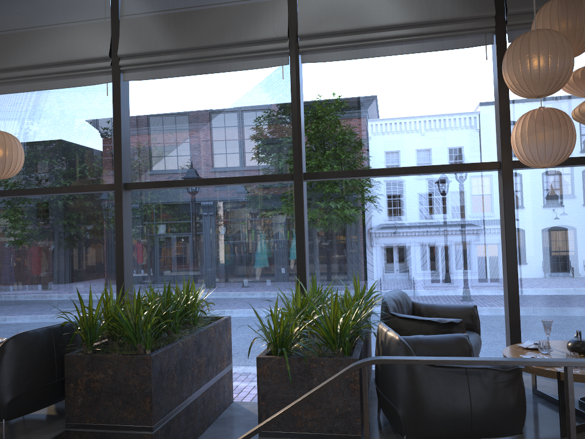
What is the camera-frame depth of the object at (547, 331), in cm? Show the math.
Opposite edges: (542, 319), (548, 340)
Physical span across the line of sight ≈ 16.8 cm
Span in the image = √((548 - 542)² + (340 - 319)²) = 22 px
Focal length ≈ 510 px
Depth = focal length × physical span / span in the image = 510 × 16.8 / 22 = 389.5 cm
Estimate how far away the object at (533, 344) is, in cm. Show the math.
Opposite edges: (517, 345), (550, 345)
Physical span across the line of sight ≈ 25.7 cm
Span in the image = 550 - 517 = 33 px
Depth = focal length × physical span / span in the image = 510 × 25.7 / 33 = 397.2 cm
